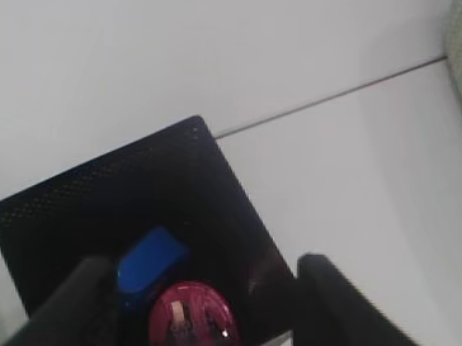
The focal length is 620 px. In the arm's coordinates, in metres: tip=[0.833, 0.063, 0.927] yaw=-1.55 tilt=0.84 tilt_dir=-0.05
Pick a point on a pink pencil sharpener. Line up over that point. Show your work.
Pink pencil sharpener: pixel (192, 326)
Spot straight below the gripper: (187, 344)
Gap right in the image ≈ 0.001 m
Gap up in the image ≈ 0.005 m
Image right, in the arm's axes = (cos(yaw), sin(yaw)) = (cos(-1.55), sin(-1.55)) = (0.021, -1.000)
Image up, in the arm's axes = (-sin(yaw), cos(yaw)) = (1.000, 0.021)
Move = gap right × image right + gap up × image up = 0.001 × (0.021, -1.000) + 0.005 × (1.000, 0.021) = (0.005, -0.001) m
New position = tip + move = (0.833, 0.063) + (0.005, -0.001) = (0.838, 0.062) m
Length of the move = √(0.005² + (-0.001)²) = 0.005 m
Already lined up (within 0.02 m)? 0.005 < 0.02, so yes
